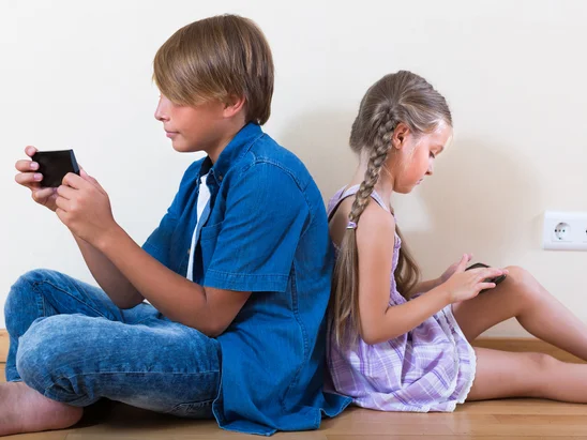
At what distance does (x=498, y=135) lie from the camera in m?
1.59

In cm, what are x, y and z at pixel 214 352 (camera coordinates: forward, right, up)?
(114, -12, -20)

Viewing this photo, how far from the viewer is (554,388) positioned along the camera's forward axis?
53.6 inches

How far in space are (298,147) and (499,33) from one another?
19.3 inches

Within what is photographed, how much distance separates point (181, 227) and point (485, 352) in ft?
1.94

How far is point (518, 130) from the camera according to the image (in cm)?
159

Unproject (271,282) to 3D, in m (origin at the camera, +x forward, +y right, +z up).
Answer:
(1.14, -0.03, -0.09)

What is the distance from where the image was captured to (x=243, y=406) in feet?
3.68

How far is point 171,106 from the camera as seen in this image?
3.95ft

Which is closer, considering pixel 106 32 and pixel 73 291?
pixel 73 291

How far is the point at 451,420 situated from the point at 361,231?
35cm

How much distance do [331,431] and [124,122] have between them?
2.45 feet

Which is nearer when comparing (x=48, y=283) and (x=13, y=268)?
(x=48, y=283)

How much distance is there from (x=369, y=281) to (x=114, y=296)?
44 cm

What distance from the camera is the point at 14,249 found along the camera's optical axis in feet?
4.98

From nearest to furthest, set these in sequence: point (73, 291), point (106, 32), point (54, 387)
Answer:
point (54, 387) < point (73, 291) < point (106, 32)

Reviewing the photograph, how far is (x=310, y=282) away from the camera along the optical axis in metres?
1.22

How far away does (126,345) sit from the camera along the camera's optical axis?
1073mm

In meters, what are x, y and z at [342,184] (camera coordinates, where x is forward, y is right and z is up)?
(1.55, 0.10, 0.07)

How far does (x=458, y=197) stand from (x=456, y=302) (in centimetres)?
33

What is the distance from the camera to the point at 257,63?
1.20 m

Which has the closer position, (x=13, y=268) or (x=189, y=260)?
(x=189, y=260)

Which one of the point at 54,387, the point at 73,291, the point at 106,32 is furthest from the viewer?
the point at 106,32
